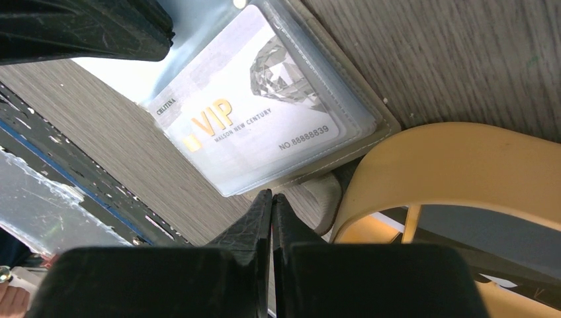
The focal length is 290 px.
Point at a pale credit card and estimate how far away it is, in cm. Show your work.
Pixel: (242, 116)
Opposite edges: (199, 53), (282, 168)
Apparent size = √((282 − 199)² + (168 − 53)²) = 142 px
Real size ≈ 6.1 cm
Depth = focal length × real size / apparent size = 290 × 6.1 / 142 = 12.5 cm
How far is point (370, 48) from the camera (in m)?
0.098
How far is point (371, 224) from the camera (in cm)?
15.3
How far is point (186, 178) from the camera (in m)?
0.201
